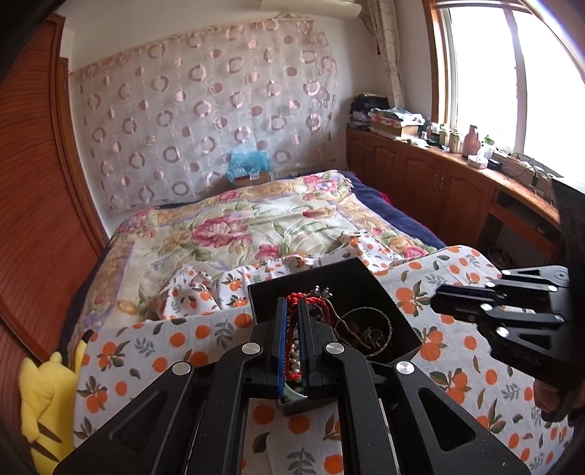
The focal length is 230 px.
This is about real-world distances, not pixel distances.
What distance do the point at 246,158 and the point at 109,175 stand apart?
4.200 ft

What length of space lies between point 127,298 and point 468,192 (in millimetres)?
1698

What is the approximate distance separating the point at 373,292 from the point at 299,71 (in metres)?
2.016

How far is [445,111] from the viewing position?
1.286 metres

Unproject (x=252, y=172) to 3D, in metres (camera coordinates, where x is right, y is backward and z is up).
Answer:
(-0.330, -1.769, 0.629)

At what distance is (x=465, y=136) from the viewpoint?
1029 mm

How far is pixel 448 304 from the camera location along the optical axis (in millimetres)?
132

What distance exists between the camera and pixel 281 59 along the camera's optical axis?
138.8cm

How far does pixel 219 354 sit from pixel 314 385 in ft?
0.627

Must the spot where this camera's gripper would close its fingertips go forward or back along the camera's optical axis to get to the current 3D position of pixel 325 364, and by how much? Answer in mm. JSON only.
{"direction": "back", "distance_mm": 52}

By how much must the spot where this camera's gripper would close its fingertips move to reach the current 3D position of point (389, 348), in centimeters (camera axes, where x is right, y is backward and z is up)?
(9.4, -5.5, -6.1)

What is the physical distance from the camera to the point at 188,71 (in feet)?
4.003

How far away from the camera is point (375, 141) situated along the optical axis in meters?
1.636

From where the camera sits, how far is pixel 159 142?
1.466 metres

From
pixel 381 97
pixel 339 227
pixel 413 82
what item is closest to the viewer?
pixel 339 227

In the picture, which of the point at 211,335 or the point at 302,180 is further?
the point at 302,180

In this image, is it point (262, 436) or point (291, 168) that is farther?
point (291, 168)

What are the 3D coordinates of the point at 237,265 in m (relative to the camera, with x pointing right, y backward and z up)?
(-0.192, -0.772, -0.058)

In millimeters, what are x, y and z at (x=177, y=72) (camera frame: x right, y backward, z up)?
(-901, -1189, 1395)

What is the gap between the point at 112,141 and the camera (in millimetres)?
1267

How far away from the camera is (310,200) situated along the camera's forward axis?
45.58 inches

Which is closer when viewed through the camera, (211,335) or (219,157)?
(211,335)

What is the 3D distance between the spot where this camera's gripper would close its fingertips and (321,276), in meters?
0.116

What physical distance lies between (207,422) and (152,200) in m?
2.125

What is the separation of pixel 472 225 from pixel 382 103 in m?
1.347

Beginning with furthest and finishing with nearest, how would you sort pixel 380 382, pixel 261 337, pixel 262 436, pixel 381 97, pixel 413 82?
1. pixel 381 97
2. pixel 413 82
3. pixel 262 436
4. pixel 261 337
5. pixel 380 382

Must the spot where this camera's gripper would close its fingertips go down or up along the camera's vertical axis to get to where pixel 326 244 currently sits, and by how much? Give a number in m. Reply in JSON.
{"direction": "up", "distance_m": 0.051}
